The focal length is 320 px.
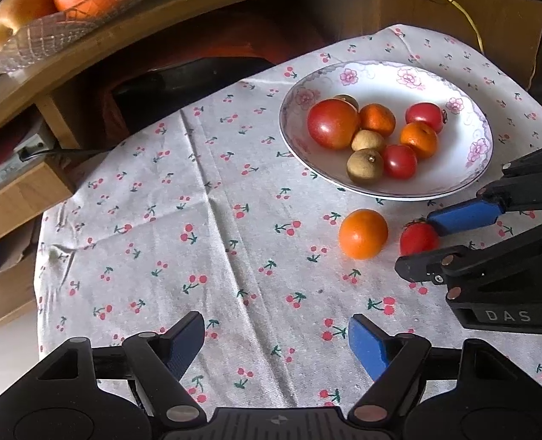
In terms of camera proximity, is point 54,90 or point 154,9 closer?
point 154,9

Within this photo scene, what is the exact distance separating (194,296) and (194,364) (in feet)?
0.159

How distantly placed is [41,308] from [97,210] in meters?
0.109

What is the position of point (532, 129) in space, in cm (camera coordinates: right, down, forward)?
(28.5, -10.8, 25.2)

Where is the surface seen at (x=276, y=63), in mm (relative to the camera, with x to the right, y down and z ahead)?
(5, -197, 365)

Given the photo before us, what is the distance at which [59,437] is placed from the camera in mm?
42

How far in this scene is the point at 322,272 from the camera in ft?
0.688

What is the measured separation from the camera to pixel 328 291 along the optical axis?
7.92 inches

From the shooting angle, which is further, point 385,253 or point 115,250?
point 115,250

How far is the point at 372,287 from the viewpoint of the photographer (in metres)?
0.198

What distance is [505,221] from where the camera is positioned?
20.5 centimetres

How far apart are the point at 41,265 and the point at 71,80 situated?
21.8 cm

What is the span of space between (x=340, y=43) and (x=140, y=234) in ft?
1.012

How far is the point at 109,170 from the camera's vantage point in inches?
12.13

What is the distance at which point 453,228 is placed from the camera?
0.597ft

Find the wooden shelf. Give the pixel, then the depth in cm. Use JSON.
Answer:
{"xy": [203, 2], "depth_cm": 24.9}

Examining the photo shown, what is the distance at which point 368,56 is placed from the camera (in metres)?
0.330

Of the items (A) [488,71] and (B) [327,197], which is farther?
(A) [488,71]
